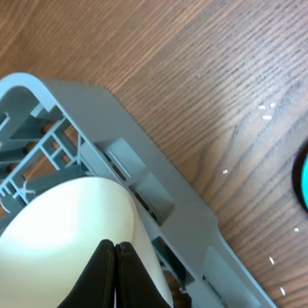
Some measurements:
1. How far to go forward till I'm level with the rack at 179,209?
81mm.
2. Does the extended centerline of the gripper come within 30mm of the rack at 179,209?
Nope.
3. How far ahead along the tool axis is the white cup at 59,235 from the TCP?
The white cup at 59,235: 51mm.
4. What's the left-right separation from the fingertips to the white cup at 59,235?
Roughly 32mm left.
